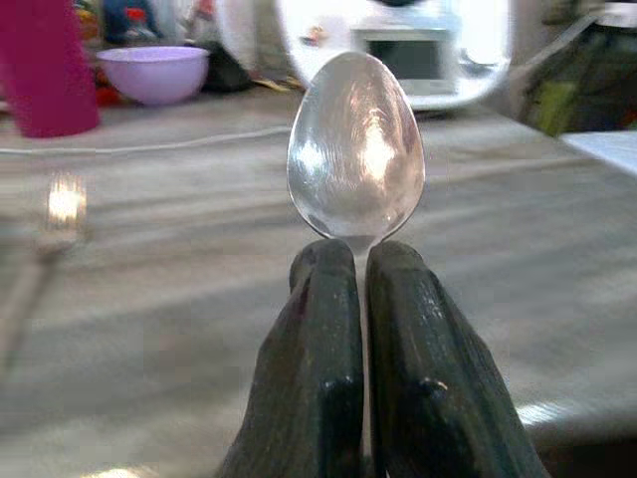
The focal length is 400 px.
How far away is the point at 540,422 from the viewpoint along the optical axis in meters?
0.157

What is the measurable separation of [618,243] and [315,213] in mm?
237

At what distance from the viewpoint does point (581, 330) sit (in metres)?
0.196

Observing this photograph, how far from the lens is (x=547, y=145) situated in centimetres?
42.3

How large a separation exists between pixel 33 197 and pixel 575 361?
373 millimetres

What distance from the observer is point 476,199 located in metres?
0.315

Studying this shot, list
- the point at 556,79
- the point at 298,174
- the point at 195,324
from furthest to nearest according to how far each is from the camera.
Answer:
the point at 556,79, the point at 195,324, the point at 298,174

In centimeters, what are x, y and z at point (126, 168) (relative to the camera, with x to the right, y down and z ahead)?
(-17.4, -5.9, 36.6)

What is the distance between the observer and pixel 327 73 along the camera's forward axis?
4.95 inches

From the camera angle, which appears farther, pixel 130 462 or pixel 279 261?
pixel 279 261

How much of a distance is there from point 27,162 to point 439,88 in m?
0.444

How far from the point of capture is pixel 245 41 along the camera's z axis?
64.5cm

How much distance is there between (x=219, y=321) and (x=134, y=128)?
0.351 metres

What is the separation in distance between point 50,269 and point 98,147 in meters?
0.218

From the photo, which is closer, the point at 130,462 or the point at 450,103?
the point at 130,462

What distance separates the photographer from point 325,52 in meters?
0.485

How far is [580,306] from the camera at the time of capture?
21.0 centimetres

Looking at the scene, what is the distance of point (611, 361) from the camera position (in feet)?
0.588

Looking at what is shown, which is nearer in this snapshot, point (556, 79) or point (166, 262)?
point (166, 262)

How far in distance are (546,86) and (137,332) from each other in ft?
2.730

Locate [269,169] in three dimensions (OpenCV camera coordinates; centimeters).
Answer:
(-4.5, -5.8, 36.3)

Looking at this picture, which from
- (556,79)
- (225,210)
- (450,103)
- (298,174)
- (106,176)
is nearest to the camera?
(298,174)

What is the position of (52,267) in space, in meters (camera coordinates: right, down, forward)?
(-0.157, 0.020, 0.236)
